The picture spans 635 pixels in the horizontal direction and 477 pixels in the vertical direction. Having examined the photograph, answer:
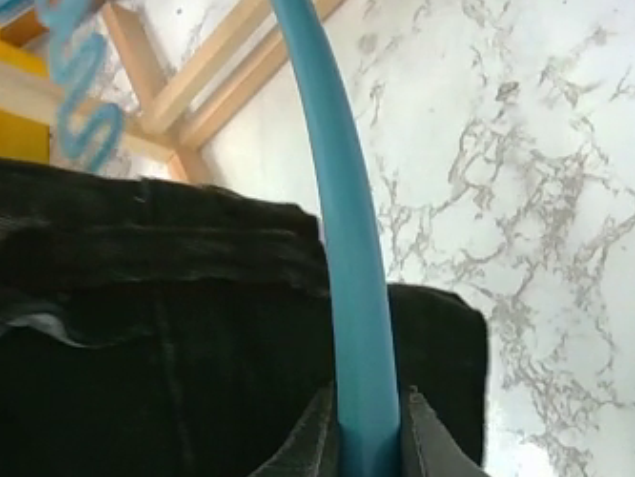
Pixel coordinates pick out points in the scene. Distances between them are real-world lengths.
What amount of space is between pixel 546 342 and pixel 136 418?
0.733 ft

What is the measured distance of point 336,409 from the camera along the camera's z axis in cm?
13.0

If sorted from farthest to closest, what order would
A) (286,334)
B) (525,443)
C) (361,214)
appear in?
(525,443)
(286,334)
(361,214)

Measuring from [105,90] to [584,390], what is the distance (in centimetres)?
41.5

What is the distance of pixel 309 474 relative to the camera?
0.320ft

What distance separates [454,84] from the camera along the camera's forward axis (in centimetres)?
39.4

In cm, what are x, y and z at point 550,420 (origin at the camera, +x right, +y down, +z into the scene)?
(10.7, 8.4, 33.0)

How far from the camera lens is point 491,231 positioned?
0.366 metres

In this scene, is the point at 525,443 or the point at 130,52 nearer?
the point at 525,443

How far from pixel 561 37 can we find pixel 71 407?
29.4 cm

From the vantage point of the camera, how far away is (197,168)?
1.592ft

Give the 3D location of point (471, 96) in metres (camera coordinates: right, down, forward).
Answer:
(0.080, -0.073, 0.386)

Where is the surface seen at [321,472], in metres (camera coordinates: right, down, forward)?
(0.001, 0.031, 0.099)

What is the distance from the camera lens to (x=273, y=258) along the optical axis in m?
0.192

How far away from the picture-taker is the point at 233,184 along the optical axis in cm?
48.0

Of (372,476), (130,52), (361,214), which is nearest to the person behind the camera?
(372,476)

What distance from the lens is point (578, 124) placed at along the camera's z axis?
1.141ft

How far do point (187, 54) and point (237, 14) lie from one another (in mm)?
102

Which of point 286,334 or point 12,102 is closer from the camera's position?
point 286,334

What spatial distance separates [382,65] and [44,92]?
18.3cm

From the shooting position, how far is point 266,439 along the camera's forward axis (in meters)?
0.177

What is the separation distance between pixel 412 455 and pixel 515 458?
0.839 ft

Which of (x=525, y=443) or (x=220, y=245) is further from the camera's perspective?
(x=525, y=443)
